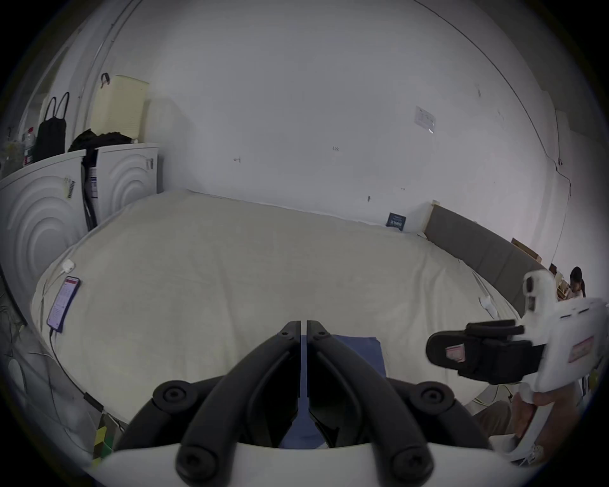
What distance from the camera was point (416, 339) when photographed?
1.187ft

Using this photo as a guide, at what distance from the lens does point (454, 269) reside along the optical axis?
783 millimetres

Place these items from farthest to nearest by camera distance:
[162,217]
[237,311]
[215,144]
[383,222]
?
[383,222] > [215,144] > [162,217] > [237,311]

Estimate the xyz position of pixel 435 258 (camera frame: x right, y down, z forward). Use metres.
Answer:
(0.763, 0.084, 0.878)

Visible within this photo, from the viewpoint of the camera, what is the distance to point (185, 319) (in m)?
0.284

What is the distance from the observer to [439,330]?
39.0cm

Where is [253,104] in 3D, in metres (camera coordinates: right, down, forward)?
(-0.345, -0.934, 0.940)

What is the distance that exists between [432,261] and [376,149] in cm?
85.8

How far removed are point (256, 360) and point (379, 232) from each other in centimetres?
117.1

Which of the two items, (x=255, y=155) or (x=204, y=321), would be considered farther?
(x=255, y=155)

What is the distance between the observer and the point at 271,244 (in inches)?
24.82

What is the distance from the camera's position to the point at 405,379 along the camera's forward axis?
25.9 centimetres

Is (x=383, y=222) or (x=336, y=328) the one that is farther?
(x=383, y=222)

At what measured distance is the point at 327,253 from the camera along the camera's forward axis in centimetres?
67.1

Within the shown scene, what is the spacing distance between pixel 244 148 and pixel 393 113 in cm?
112.4

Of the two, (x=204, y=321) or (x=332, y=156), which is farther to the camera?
(x=332, y=156)

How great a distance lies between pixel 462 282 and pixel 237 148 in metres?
1.569

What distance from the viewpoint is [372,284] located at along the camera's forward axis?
0.546 m

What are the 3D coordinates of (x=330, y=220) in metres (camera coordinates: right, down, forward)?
(0.157, -0.145, 1.092)

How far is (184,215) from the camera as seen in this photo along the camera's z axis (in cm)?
68.0

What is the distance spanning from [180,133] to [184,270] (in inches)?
47.54

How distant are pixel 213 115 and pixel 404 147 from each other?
4.675 feet

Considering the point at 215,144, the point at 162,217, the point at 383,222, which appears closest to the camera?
the point at 162,217
